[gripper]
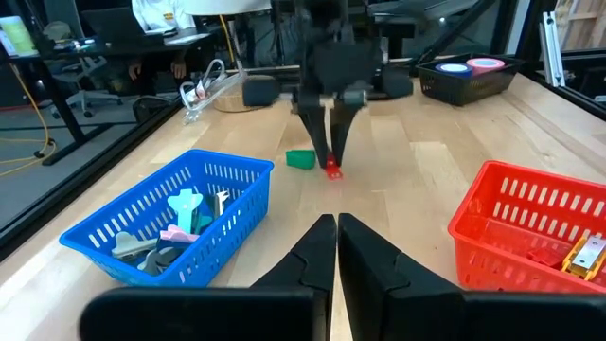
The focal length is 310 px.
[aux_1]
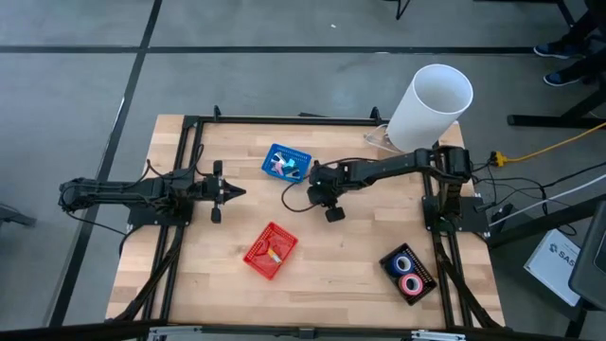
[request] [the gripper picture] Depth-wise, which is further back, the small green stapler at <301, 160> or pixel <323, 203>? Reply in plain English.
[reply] The small green stapler at <301, 160> is further.
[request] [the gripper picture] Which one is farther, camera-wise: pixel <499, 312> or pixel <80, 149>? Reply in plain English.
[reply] Probably pixel <80, 149>.
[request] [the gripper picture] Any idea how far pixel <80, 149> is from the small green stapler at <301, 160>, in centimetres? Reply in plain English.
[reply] I'd say 279.4cm.
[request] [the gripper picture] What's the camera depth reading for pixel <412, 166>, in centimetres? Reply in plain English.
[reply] It's about 38.8cm away.
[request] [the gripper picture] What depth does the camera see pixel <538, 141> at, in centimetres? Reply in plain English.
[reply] It's about 41.4cm away.
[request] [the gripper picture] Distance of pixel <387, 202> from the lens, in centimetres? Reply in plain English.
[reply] Depth: 33.2cm.
